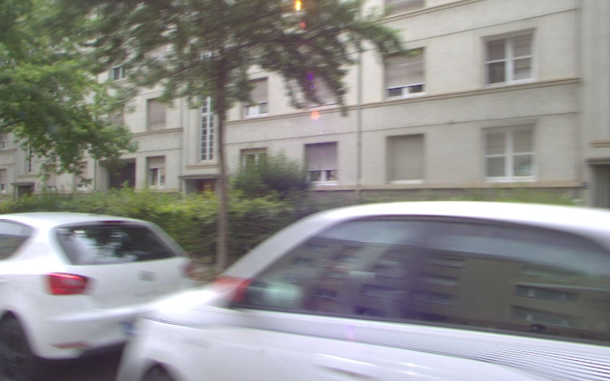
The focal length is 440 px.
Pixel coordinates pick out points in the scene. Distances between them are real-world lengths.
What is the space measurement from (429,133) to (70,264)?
43.6ft

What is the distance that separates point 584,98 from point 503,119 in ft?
7.43

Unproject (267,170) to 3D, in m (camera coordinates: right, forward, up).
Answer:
(-1.11, 13.32, 0.58)

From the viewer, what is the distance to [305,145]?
59.9ft

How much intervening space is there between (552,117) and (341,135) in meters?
7.43

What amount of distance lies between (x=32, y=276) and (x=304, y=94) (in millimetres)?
6035

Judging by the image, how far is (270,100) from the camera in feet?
63.5

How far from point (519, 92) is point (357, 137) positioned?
5.87m

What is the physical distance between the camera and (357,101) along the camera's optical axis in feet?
55.5

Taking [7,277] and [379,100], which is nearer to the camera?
[7,277]

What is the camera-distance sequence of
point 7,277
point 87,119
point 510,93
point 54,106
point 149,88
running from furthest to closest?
1. point 87,119
2. point 54,106
3. point 510,93
4. point 149,88
5. point 7,277

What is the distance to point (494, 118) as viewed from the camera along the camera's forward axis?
13994mm

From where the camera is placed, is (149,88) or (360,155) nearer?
(149,88)

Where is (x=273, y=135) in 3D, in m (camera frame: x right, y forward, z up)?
(-1.35, 19.21, 2.29)

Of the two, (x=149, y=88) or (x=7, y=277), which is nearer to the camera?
(x=7, y=277)

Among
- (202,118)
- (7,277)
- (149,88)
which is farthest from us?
(202,118)

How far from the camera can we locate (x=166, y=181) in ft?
75.8

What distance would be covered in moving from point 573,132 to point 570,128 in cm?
12

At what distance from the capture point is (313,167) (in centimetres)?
1550

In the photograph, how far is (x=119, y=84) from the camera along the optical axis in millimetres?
9387

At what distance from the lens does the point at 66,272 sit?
3698mm

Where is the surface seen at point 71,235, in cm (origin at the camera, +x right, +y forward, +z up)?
(-207, 404, -39)

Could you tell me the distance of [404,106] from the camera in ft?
51.8
